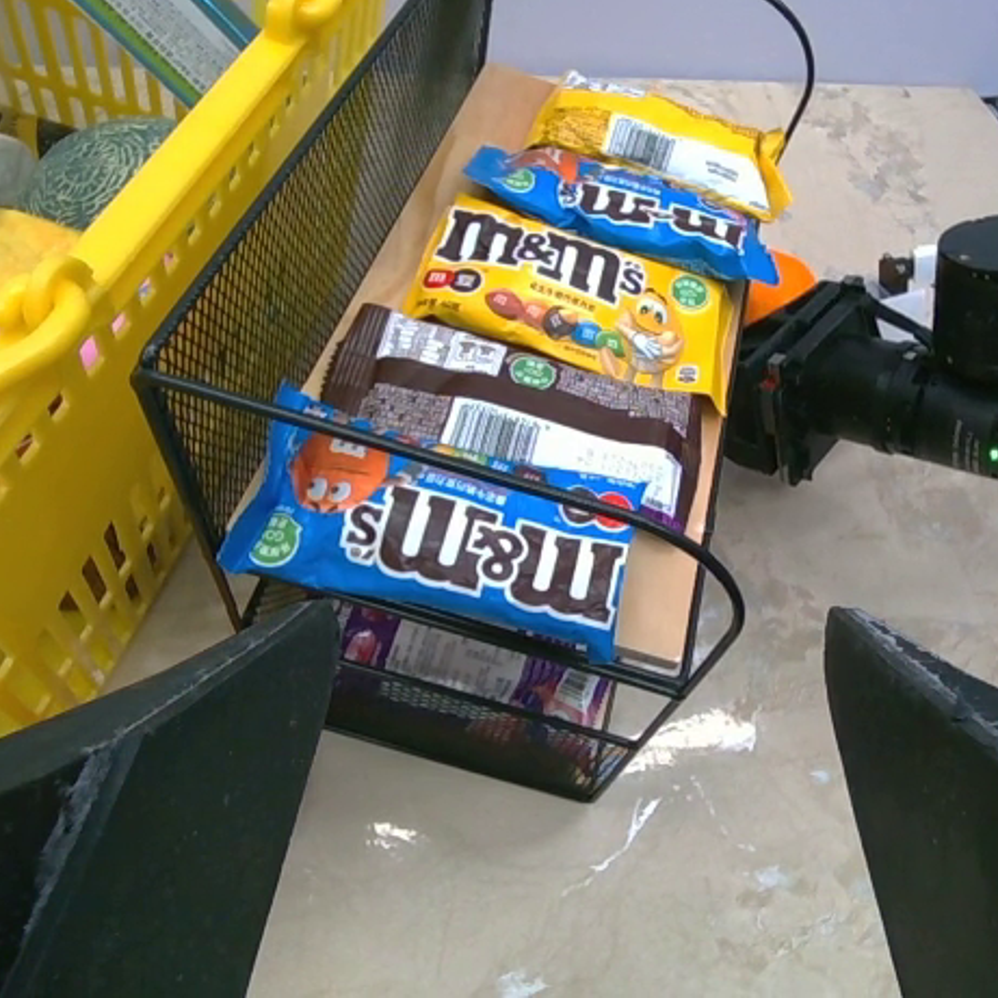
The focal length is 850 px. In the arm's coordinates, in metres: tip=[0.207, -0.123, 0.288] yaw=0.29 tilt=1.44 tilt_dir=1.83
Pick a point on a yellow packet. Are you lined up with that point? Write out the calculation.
Yellow packet: at (607, 310)
Spot straight below the gripper: (454, 879)
Gap right in the picture ~ 0.025 m
Gap up in the picture ~ 0.176 m
Picture right, in the arm's axes = (cos(yaw), sin(yaw)) = (cos(0.29), sin(0.29)) = (0.958, 0.286)
Picture up, in the arm's axes = (-sin(yaw), cos(yaw)) = (-0.286, 0.958)
Move = gap right * picture right + gap up * picture up = 0.025 * (0.958, 0.286) + 0.176 * (-0.286, 0.958) = (-0.026, 0.176) m
New position = tip + move = (0.207, -0.123) + (-0.026, 0.176) = (0.181, 0.053) m
Distance to move = sqrt((-0.026)**2 + 0.176**2) = 0.178 m
Lined up (within 0.02 m)? 0.178 >= 0.02, so no
